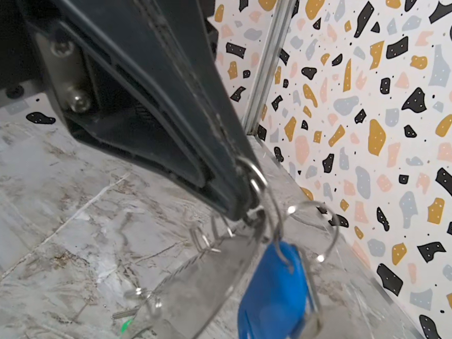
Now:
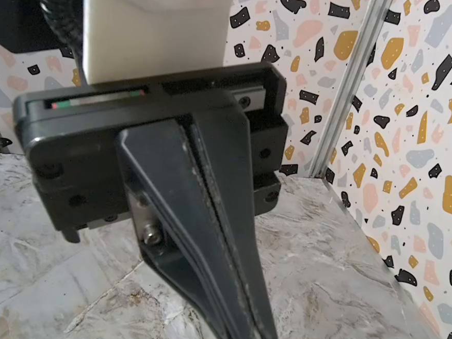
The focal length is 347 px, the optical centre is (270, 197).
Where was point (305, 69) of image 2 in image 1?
[230, 19]
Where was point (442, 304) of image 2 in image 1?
[371, 240]
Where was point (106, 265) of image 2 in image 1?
[21, 229]
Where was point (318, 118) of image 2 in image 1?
[247, 73]
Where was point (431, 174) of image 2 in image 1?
[357, 119]
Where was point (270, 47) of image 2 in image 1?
out of view
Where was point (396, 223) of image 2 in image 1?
[327, 171]
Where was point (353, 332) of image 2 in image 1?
hidden
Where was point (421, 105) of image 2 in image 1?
[345, 53]
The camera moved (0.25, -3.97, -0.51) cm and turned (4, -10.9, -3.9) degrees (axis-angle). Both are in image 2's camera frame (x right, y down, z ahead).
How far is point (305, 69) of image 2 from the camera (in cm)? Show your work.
Match in image 1: (230, 19)
Lens distortion: small, but non-square pixels can throw off triangulation
Depth by eye ≈ 81.6 cm
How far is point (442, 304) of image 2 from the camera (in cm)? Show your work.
Match in image 1: (371, 240)
Lens distortion: small, but non-square pixels can throw off triangulation
Depth by eye ≈ 61.4 cm
